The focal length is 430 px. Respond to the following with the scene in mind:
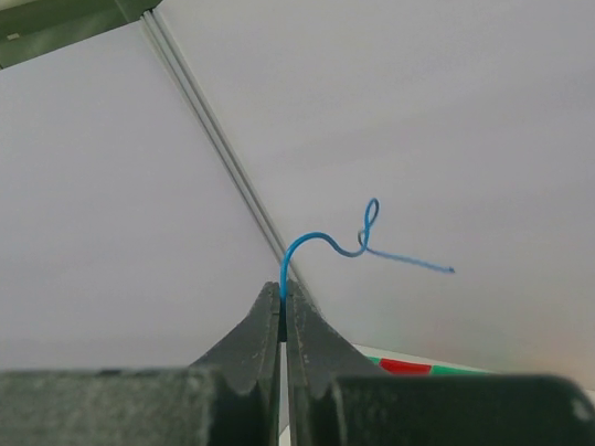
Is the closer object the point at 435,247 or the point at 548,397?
the point at 548,397

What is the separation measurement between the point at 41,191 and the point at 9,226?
0.261 feet

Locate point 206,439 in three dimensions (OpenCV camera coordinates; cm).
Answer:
(-0.7, 1.7, 3.3)

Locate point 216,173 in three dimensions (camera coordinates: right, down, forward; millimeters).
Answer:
(-185, -112, 987)

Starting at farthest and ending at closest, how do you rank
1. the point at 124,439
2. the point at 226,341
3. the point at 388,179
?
the point at 388,179
the point at 226,341
the point at 124,439

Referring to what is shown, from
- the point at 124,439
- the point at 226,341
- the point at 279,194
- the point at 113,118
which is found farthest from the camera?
the point at 279,194

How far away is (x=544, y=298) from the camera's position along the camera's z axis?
0.714m

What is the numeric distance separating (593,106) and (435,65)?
0.663ft

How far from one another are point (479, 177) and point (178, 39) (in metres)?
0.663

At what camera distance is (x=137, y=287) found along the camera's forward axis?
0.849m

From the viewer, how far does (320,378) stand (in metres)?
0.070

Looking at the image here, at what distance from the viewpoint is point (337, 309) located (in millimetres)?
1096

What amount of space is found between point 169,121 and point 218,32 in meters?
0.208

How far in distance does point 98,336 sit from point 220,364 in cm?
82.3

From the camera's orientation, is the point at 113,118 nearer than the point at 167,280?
Yes

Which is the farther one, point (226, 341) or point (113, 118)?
point (113, 118)

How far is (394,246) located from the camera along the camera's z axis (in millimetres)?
857

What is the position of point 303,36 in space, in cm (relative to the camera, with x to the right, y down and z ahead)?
(0.9, -30.8, 72.3)

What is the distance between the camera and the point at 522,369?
826mm

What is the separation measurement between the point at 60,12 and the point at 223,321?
3.066 meters

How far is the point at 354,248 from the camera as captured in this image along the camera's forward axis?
3.063 ft

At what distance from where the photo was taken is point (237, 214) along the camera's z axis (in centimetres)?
102.0

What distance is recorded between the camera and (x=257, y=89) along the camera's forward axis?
0.851m
